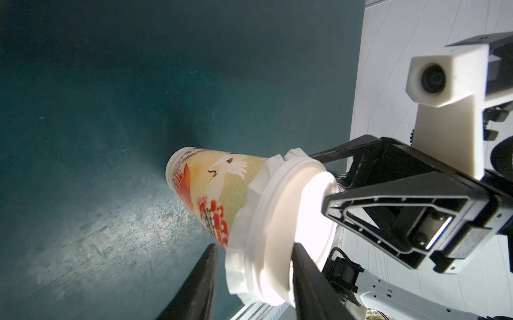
Using the gripper's own axes, the move from the fingertips to the leak-proof paper at (x=235, y=277) is 0.4 inches to the left, 0.5 inches down and 0.1 inches back.
